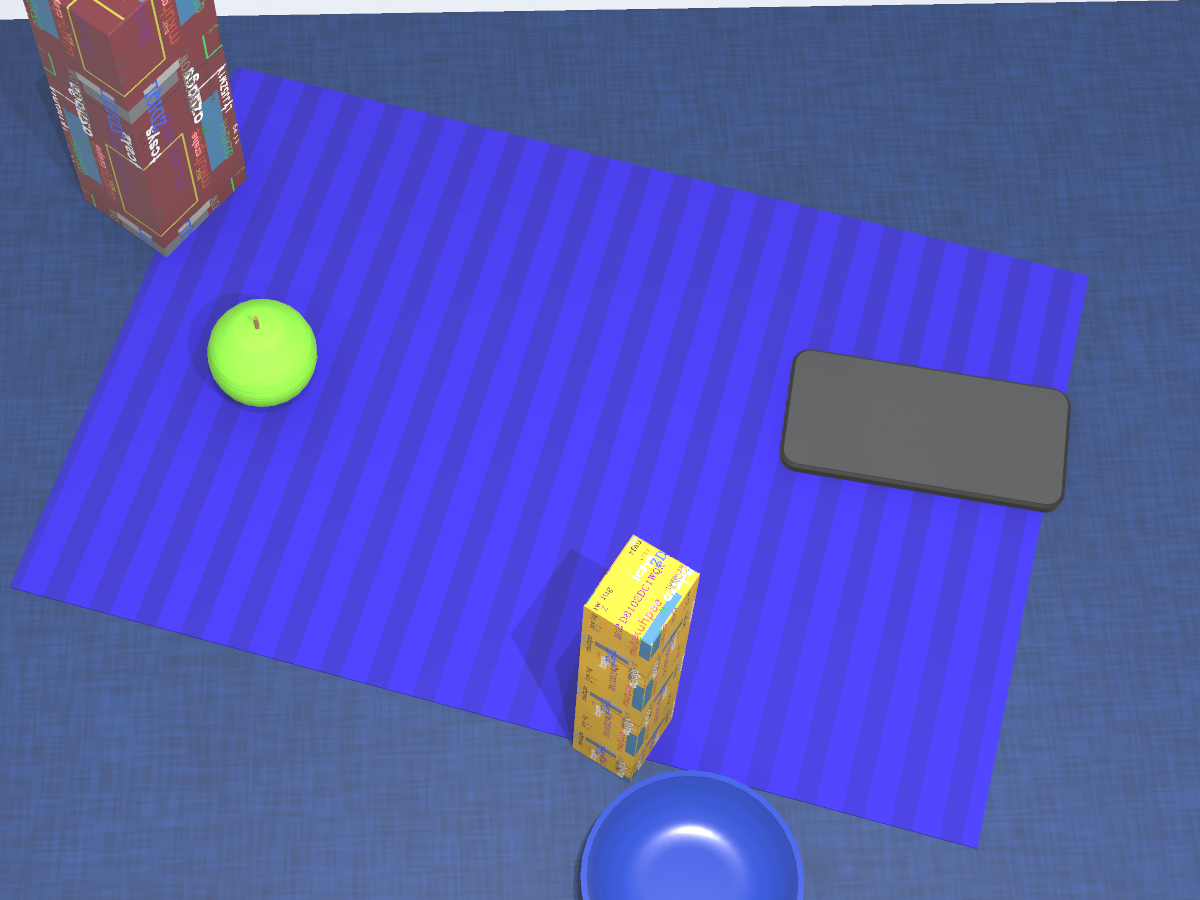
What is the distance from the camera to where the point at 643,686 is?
100.7cm

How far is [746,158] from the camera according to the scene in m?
1.316

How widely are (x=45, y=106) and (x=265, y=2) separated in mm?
960

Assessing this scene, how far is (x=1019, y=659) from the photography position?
117.3cm

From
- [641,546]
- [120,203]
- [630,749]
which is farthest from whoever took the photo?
[120,203]

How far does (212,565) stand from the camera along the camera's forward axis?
3.869ft

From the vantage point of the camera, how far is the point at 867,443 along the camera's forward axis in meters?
1.219

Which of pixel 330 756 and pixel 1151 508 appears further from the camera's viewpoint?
pixel 1151 508

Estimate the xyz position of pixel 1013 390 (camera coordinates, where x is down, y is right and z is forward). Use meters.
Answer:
(-0.034, 0.237, 1.239)

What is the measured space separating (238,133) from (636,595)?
438 millimetres

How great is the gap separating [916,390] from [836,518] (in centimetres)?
9.2

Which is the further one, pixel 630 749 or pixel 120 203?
pixel 120 203

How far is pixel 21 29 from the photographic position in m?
1.340

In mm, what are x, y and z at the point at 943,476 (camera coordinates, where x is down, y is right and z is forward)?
(15, 192, 1212)

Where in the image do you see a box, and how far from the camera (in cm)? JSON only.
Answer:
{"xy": [632, 656], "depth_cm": 98.5}

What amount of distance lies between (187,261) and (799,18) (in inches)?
16.29

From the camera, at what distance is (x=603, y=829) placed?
1099mm

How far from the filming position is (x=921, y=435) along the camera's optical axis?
1.223 m
